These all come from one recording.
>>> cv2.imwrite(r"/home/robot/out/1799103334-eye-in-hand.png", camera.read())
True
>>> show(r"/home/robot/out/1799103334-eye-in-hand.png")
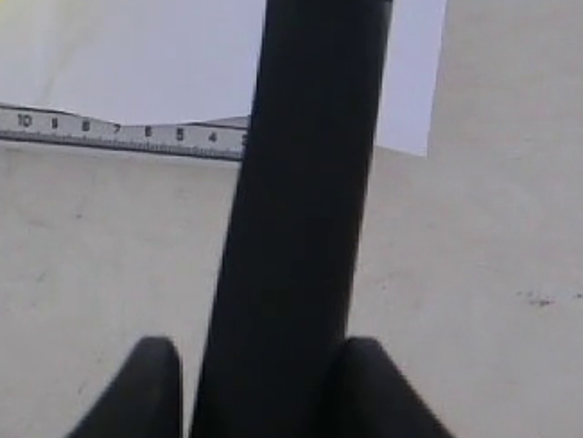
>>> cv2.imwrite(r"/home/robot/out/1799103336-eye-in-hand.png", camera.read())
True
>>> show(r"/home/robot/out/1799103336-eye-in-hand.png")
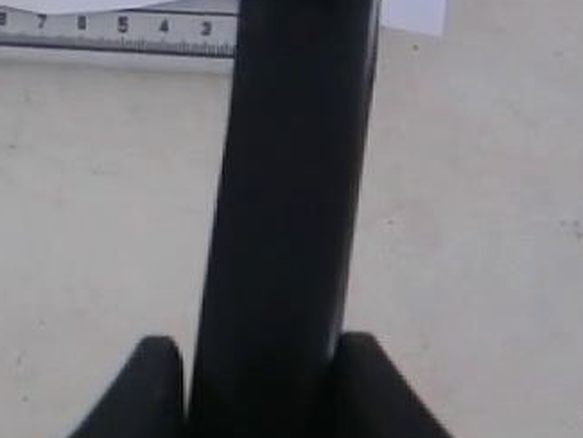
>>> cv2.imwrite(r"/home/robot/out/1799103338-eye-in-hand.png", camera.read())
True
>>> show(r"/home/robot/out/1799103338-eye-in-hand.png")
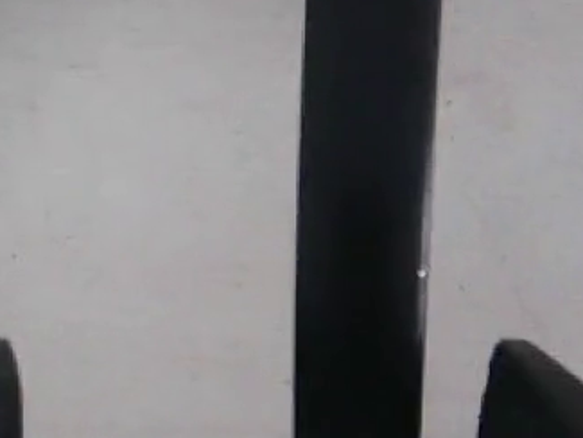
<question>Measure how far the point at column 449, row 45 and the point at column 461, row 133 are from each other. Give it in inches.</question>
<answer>0.7 inches.</answer>
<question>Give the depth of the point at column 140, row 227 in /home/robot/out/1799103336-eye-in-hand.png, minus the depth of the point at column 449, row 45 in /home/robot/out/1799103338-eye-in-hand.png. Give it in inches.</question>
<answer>2.6 inches.</answer>
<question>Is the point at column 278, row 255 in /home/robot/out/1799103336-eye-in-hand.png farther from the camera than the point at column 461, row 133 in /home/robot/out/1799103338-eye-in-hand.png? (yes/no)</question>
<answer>No.</answer>
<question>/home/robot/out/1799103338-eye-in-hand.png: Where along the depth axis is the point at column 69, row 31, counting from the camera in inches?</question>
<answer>7.9 inches.</answer>
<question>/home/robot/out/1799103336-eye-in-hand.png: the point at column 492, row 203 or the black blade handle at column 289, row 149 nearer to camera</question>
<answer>The black blade handle at column 289, row 149.</answer>
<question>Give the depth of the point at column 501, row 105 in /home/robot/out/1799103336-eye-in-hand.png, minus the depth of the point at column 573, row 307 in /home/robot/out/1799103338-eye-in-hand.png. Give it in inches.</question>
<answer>1.9 inches.</answer>
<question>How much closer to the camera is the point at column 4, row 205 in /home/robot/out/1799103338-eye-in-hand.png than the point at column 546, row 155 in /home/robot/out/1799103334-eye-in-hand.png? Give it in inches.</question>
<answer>3.4 inches.</answer>
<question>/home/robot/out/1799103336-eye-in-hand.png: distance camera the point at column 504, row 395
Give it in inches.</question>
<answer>9.5 inches.</answer>
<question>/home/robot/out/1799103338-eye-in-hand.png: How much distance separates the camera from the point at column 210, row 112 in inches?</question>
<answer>7.7 inches.</answer>
